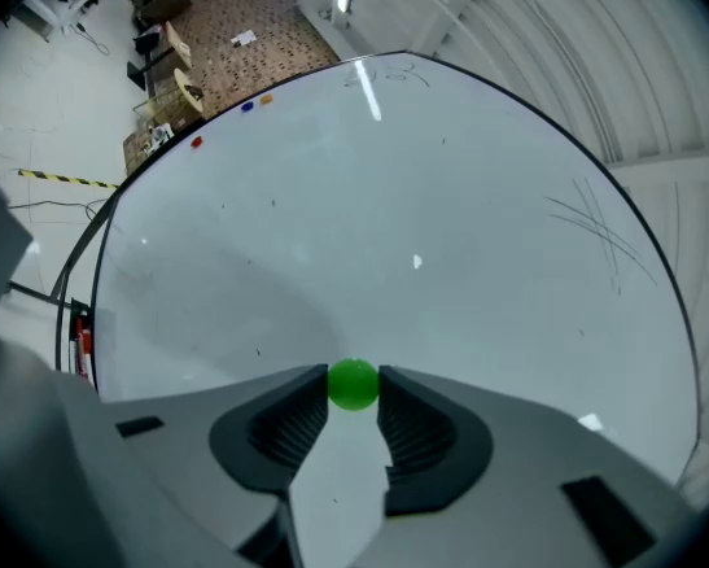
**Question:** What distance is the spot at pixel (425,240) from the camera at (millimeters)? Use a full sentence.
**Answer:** The spot at pixel (425,240) has a depth from the camera of 148 mm.

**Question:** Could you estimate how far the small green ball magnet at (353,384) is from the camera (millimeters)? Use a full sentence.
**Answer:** The depth at the small green ball magnet at (353,384) is 101 mm.

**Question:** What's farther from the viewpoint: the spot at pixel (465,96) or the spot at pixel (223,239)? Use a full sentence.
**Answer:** Depth comparison of the spot at pixel (465,96) and the spot at pixel (223,239): the farther is the spot at pixel (465,96).

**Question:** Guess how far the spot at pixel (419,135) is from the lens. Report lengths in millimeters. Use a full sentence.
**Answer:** Measured from the camera, the spot at pixel (419,135) is 185 mm away.

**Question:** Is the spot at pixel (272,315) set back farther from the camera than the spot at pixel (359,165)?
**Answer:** no

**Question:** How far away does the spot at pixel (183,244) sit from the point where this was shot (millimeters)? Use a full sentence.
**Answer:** The camera is separated from the spot at pixel (183,244) by 189 mm.

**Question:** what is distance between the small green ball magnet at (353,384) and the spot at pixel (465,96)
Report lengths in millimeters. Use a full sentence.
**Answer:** The real-world distance between the small green ball magnet at (353,384) and the spot at pixel (465,96) is approximately 410 mm.

